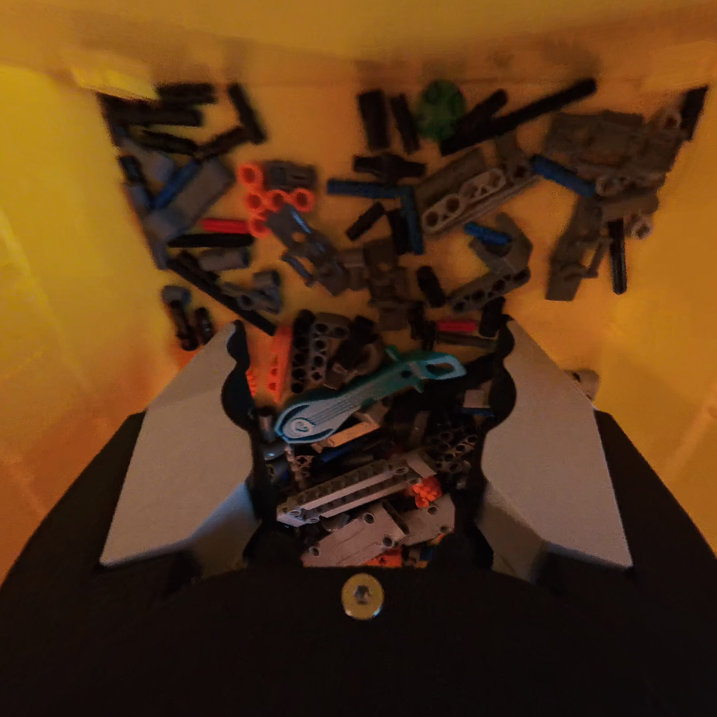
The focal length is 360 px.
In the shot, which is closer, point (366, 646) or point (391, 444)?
point (366, 646)

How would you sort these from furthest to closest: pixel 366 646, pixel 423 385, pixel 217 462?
pixel 423 385
pixel 217 462
pixel 366 646

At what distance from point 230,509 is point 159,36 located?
0.302 ft

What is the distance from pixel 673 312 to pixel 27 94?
7.81 inches

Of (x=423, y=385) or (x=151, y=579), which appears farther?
(x=423, y=385)

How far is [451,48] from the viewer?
0.076m

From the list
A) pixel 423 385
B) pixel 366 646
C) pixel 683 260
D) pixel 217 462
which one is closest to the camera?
pixel 366 646

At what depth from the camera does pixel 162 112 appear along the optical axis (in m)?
0.110

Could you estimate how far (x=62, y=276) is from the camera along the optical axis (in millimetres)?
104

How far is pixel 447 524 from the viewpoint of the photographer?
203mm

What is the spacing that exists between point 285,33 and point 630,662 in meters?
0.113

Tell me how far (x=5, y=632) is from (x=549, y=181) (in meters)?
0.165

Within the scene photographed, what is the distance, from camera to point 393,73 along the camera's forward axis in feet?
0.309

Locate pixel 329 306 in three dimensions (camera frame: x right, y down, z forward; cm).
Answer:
(-1.1, -2.2, 14.8)

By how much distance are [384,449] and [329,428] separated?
30 millimetres

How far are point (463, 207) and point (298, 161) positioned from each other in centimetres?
5.7

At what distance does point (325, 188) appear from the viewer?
12.2 centimetres

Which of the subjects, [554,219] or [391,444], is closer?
[554,219]

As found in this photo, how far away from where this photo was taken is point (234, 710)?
0.043 meters

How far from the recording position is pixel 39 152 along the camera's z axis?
0.095m

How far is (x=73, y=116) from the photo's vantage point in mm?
103

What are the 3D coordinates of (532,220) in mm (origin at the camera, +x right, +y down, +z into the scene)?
(64, -50, 125)

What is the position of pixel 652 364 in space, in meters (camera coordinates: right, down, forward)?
(0.109, 0.002, 0.126)
